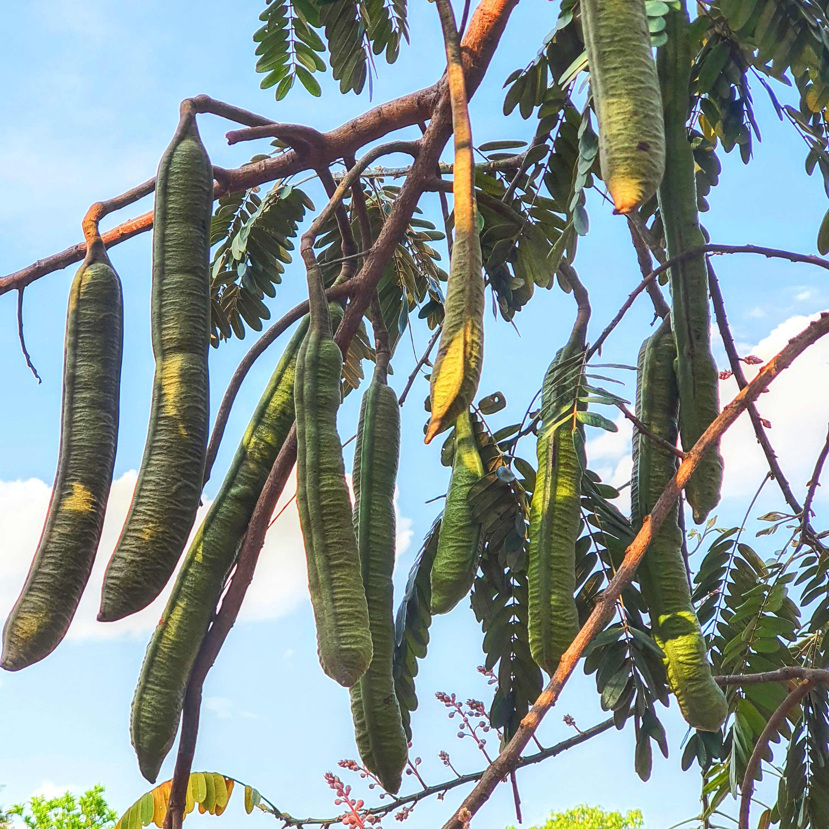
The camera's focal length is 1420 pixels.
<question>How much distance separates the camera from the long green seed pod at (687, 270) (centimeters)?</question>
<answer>Approximately 122.4 cm.</answer>
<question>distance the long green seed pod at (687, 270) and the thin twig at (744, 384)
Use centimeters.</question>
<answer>Roughly 20.5 cm.</answer>
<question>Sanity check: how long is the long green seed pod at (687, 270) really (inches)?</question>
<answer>Around 17.4 in long.</answer>
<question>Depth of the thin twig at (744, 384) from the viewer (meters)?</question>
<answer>Maybe 1.384 m.</answer>
